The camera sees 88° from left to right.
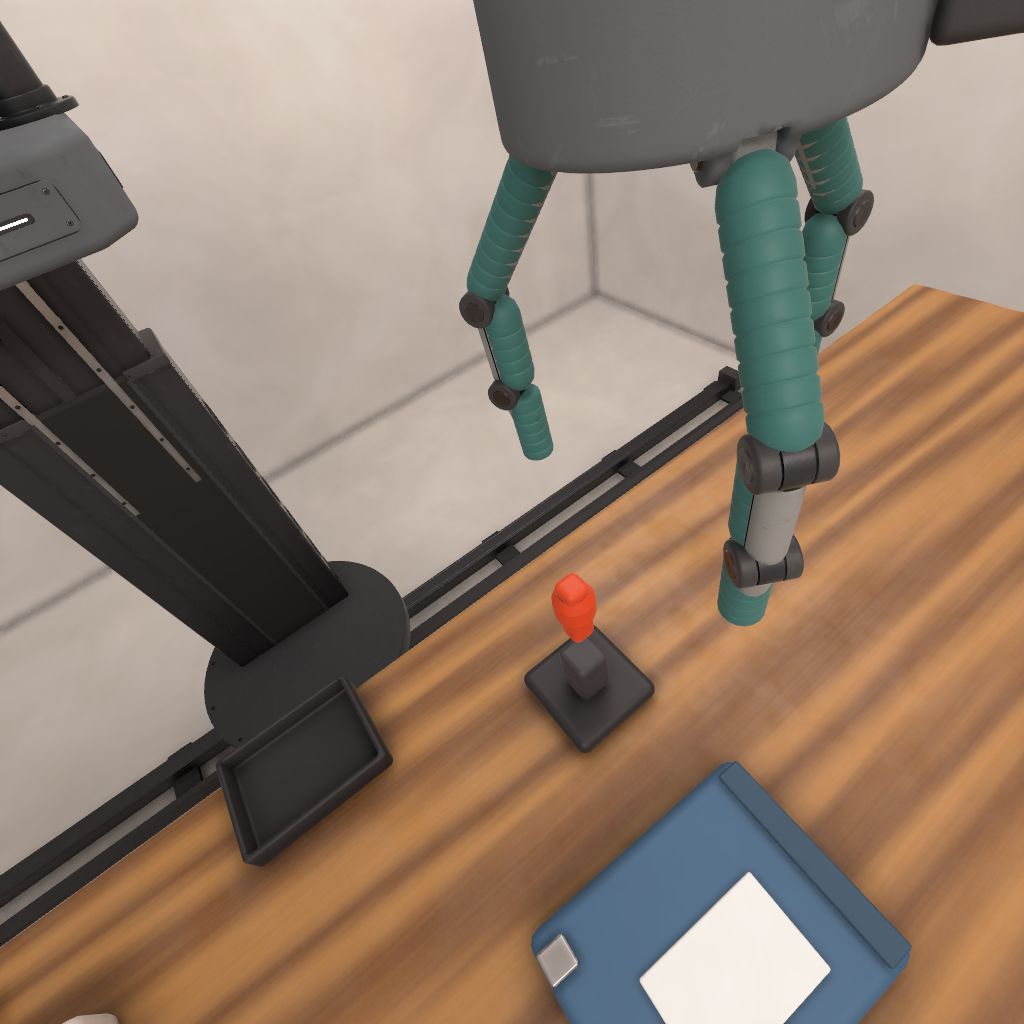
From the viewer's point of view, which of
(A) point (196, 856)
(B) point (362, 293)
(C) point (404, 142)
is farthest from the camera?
(B) point (362, 293)

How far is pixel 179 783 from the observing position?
1201 mm

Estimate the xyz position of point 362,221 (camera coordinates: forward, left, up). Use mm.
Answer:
(1603, 458, 889)

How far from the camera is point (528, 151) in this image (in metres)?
0.124

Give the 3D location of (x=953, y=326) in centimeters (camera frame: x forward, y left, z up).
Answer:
(65.4, -55.1, 23.2)

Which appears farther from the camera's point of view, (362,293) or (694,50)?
(362,293)

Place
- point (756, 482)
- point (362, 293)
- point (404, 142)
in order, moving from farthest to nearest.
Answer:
1. point (362, 293)
2. point (404, 142)
3. point (756, 482)

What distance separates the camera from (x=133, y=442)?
741 millimetres

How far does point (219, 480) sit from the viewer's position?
2.775ft

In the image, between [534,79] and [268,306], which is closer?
[534,79]

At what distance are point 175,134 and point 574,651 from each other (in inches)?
62.08

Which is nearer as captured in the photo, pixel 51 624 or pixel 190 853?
pixel 190 853

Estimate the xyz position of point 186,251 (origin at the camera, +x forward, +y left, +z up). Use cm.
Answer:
(138.9, 86.3, 69.1)

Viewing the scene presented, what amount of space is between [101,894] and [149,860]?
37 millimetres

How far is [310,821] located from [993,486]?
67.1cm

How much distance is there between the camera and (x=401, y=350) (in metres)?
1.920

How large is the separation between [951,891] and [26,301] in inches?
39.04

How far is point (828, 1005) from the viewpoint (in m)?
0.280

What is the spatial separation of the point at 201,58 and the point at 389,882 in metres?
1.679

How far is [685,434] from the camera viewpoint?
1.659 meters

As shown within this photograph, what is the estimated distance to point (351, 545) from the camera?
1.603m

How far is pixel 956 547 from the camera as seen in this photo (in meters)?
0.464

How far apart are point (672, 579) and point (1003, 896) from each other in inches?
11.18
